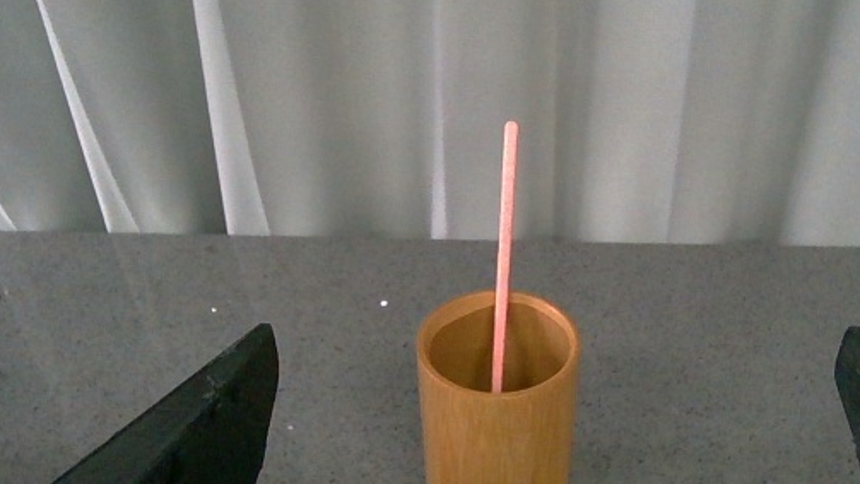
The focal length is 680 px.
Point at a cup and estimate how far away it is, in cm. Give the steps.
Position in the image: (496, 448)
Endpoints: (423, 429), (571, 429)
Span in the image = 571 - 423 = 148 px
Physical span ≈ 7.4 cm
Distance = focal length · physical span / span in the image = 680 · 7.4 / 148 = 34.0 cm
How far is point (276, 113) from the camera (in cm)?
59.8
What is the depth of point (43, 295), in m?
0.59
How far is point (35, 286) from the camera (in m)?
0.60
